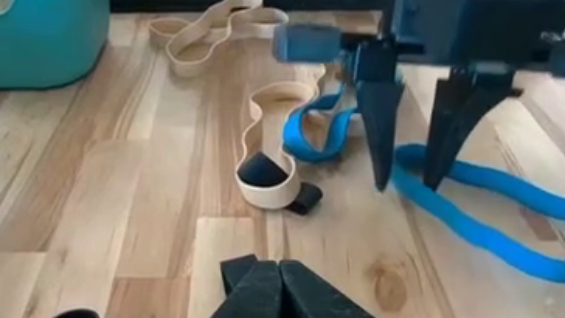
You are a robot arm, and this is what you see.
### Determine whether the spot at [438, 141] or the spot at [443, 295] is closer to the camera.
The spot at [443, 295].

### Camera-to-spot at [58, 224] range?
0.303 meters.

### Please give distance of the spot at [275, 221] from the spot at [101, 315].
0.119 meters.

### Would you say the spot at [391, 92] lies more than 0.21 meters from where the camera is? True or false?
True.

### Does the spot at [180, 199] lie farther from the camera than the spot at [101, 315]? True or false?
True.

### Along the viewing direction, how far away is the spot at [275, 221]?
0.316 meters.

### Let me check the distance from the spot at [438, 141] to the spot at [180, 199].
0.167 meters.

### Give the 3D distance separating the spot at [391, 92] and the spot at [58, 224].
0.218 meters.

